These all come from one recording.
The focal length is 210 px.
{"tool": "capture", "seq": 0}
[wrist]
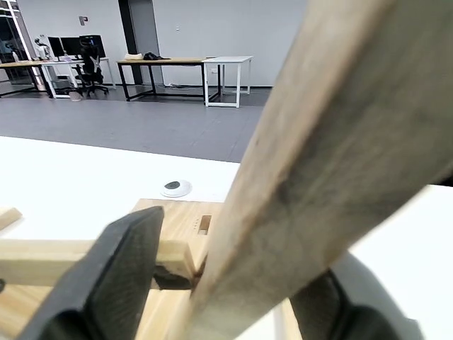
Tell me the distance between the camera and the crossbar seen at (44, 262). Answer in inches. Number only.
3.8
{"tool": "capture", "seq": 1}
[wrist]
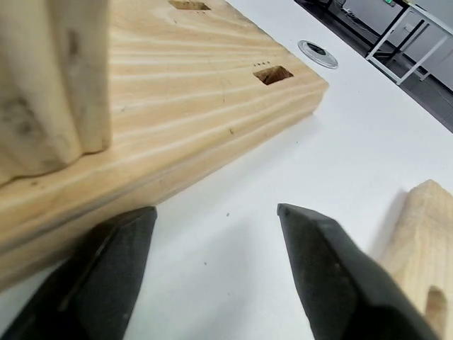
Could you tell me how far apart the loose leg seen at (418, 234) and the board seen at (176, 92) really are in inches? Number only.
6.6
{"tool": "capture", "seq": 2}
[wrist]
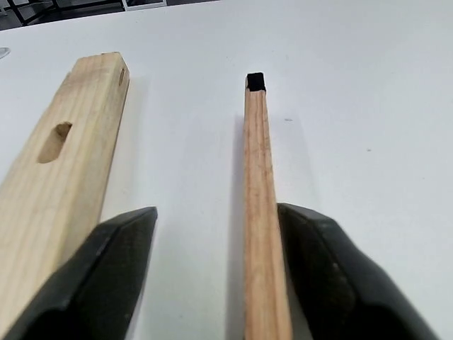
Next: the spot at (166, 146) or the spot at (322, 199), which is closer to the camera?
spot at (322, 199)
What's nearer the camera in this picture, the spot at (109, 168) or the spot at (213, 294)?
spot at (213, 294)
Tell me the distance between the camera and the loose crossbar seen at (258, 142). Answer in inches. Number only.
3.8
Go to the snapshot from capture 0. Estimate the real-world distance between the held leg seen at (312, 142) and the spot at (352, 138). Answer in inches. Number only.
0.3
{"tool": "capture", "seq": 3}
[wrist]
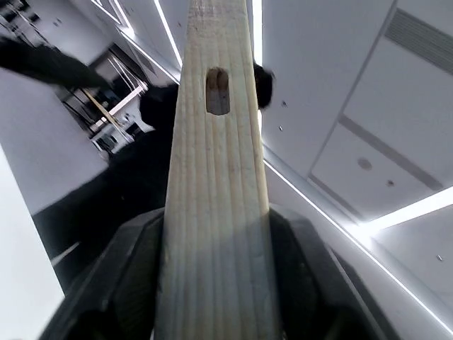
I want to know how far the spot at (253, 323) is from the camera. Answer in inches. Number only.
2.6
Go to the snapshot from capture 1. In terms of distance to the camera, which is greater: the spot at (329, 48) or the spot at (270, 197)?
spot at (329, 48)
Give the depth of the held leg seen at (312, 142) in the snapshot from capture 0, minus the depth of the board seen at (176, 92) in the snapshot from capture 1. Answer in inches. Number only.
-2.4
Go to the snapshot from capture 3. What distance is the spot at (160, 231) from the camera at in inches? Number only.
3.2
